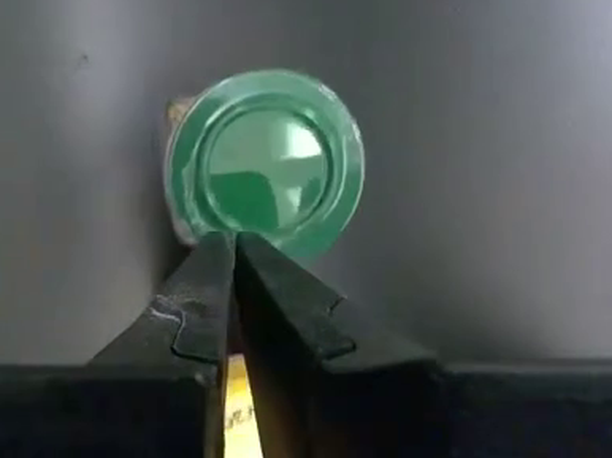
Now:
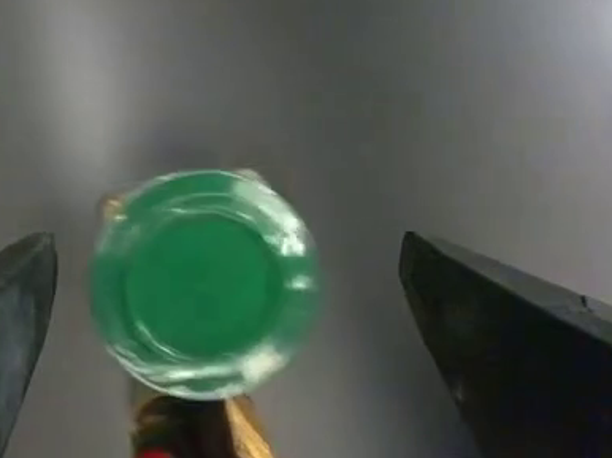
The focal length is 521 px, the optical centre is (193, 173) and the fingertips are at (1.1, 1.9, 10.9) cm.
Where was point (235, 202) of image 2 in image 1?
[297, 101]
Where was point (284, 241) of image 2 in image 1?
[343, 139]
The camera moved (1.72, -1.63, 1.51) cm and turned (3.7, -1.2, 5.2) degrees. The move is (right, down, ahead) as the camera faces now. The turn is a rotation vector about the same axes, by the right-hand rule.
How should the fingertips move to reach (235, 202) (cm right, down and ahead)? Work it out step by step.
In image 1: (297, 101)
Lens distortion: small
With the camera's turn undone = (297, 101) rotated by (-3.7, 1.2, -5.2) degrees = (302, 125)
Parallax in y = 125 - 202 = -77 px
Pixels from centre = 125 - 173 = -48 px
Depth = (focal length * move down - pixels from centre * move ahead) / parallax = (521 * (-1.63) - (-48) * 1.51) / (-77) = (-849.23 - (-72.48)) / (-77) = -776.75 / (-77) = 10.1 cm
Right of the camera = (x - centre x) * depth / focal length = (235 - 193) * 10.1 / 521 = 0.8 cm
Down from the camera = (y - centre y) * depth / focal length = (202 - 173) * 10.1 / 521 = 0.6 cm
From the fingertips = (right, down, depth) - fingertips = (0.8, 0.6, 10.1) - (1.1, 1.9, 10.9) = (-0.3, -1.3, -0.8) cm
If I closed now, would that point be between the fingertips? maybe
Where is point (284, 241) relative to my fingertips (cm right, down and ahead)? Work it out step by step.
In image 1: (343, 139)
Lens distortion: small
With the camera's turn undone = (343, 139) rotated by (-3.7, 1.2, -5.2) degrees = (352, 159)
Parallax in y = 159 - 241 = -82 px
Pixels from centre = 159 - 173 = -14 px
Depth = (focal length * move down - pixels from centre * move ahead) / parallax = (521 * (-1.63) - (-14) * 1.51) / (-82) = (-849.23 - (-21.14)) / (-82) = -828.09 / (-82) = 10.1 cm
Right of the camera = (x - centre x) * depth / focal length = (284 - 193) * 10.1 / 521 = 1.8 cm
Down from the camera = (y - centre y) * depth / focal length = (241 - 173) * 10.1 / 521 = 1.3 cm
From the fingertips = (right, down, depth) - fingertips = (1.8, 1.3, 10.1) - (1.1, 1.9, 10.9) = (0.7, -0.6, -0.8) cm
If I closed now, would that point be between the fingertips? yes
